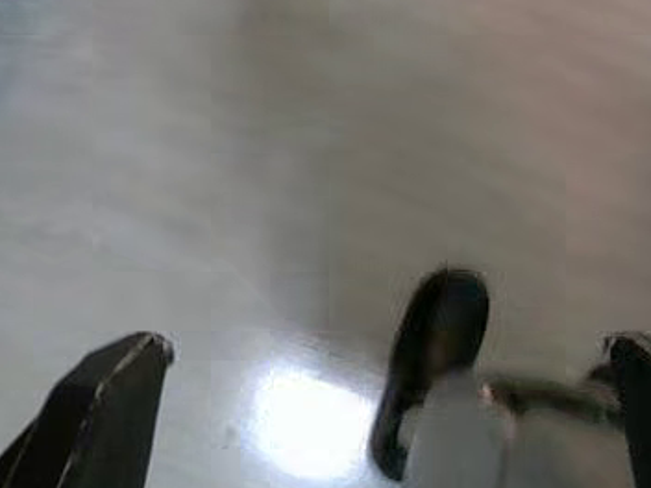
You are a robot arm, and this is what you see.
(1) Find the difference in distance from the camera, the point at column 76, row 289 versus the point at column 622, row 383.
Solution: Close to 20.3 inches.
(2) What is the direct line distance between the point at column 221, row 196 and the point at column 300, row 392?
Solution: roughly 6.9 inches
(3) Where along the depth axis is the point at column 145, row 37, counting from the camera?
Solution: It's about 24.6 inches away.
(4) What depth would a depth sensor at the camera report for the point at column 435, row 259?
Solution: Estimated at 24.7 inches.
